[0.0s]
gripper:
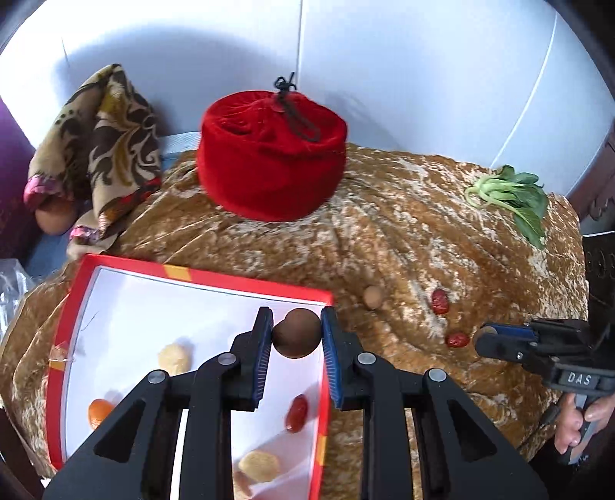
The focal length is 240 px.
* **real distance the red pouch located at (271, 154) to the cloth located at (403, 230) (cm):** 17
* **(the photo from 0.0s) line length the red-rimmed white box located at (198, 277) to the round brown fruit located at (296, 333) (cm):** 12
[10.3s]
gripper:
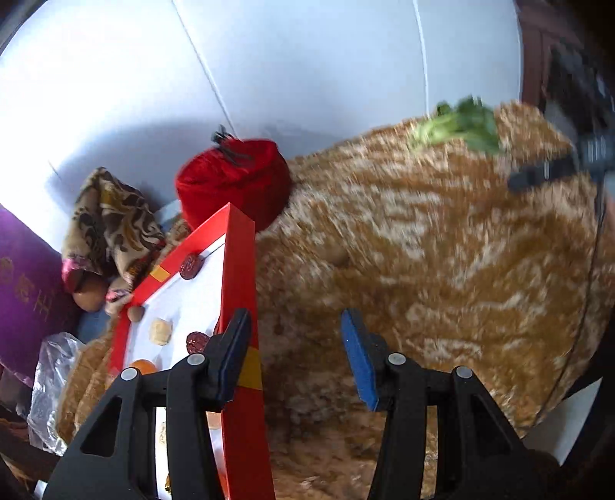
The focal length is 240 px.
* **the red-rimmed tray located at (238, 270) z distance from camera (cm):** 16
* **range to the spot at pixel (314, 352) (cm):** 21
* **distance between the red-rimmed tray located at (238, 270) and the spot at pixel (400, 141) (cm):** 39
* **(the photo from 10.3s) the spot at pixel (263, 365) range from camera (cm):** 21
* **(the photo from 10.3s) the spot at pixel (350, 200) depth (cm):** 31
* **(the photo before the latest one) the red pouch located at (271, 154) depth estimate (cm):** 19
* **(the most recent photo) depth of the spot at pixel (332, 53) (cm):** 29
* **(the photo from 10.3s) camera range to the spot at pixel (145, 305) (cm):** 27
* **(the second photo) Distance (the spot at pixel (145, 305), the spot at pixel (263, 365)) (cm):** 19
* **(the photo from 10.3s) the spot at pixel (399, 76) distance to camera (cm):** 32
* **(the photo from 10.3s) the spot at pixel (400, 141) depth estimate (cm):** 38
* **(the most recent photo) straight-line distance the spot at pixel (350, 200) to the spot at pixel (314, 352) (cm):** 20
